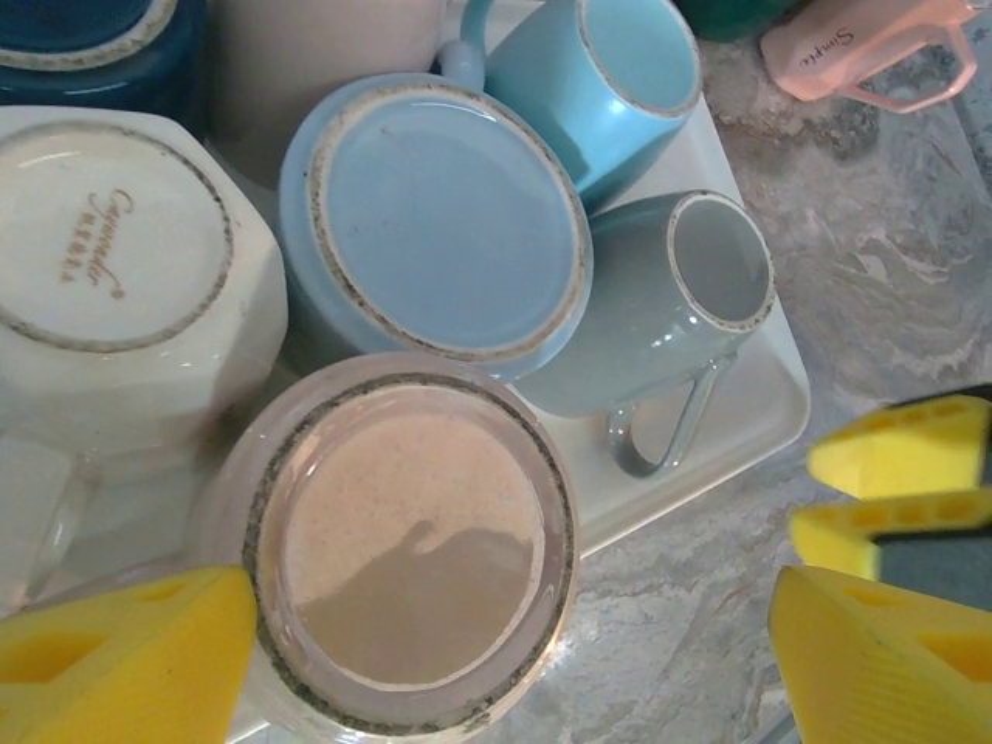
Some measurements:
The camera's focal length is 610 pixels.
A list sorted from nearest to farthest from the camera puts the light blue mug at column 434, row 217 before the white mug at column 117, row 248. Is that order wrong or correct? wrong
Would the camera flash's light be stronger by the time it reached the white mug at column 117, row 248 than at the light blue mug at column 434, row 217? yes
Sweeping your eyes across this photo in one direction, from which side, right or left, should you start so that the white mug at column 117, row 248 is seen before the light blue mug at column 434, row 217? left
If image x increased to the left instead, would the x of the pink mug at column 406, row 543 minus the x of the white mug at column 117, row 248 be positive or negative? negative
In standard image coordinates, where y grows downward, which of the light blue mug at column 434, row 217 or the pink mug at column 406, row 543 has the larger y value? the pink mug
